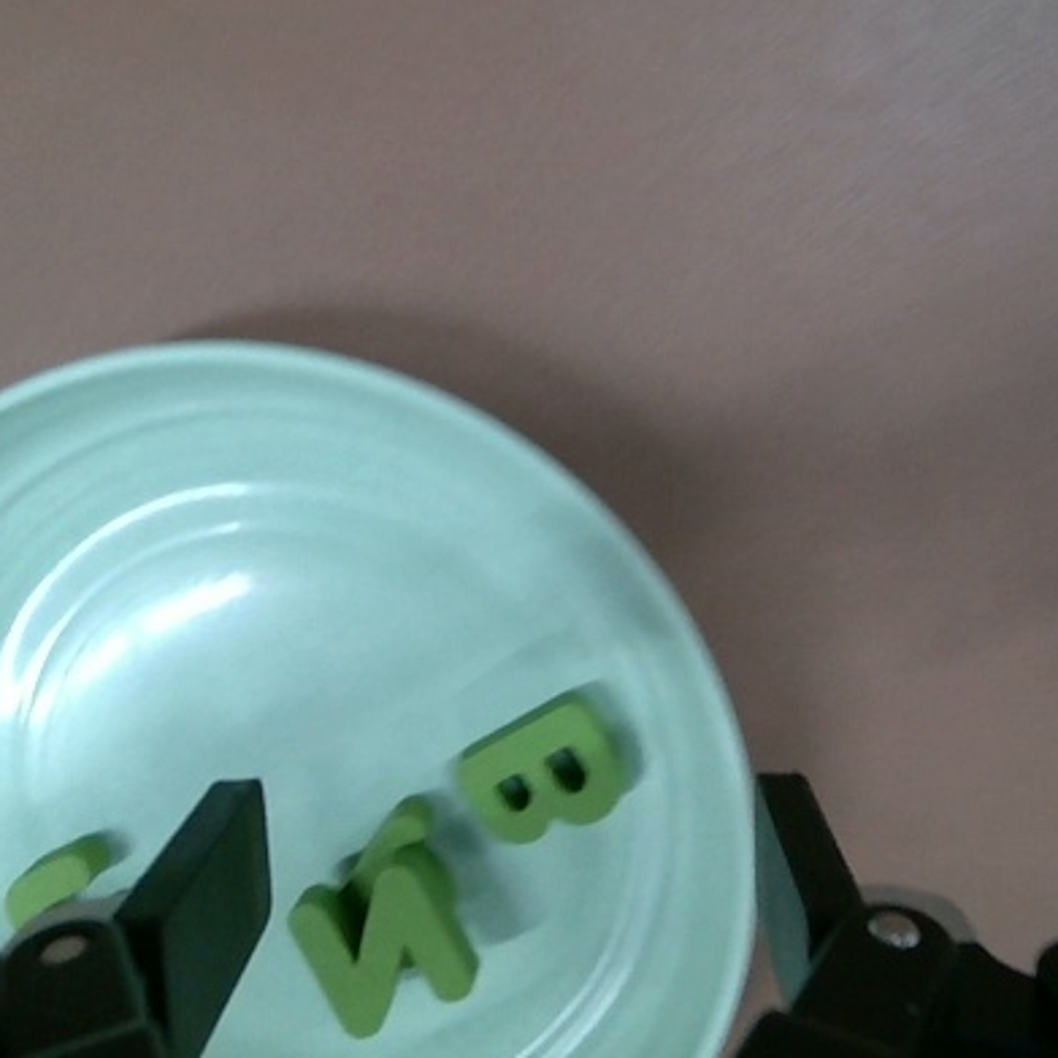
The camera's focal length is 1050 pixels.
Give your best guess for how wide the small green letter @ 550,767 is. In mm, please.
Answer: 32 mm
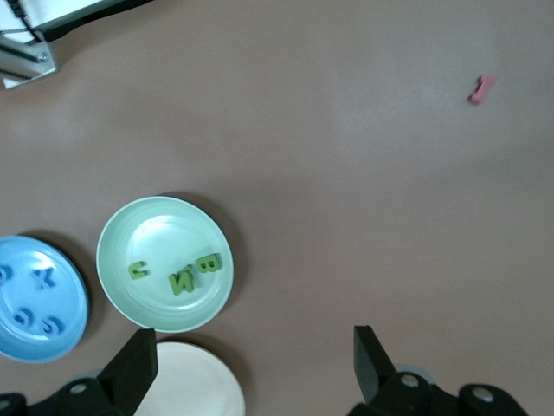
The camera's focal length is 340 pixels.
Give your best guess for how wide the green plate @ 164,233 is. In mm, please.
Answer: 198 mm
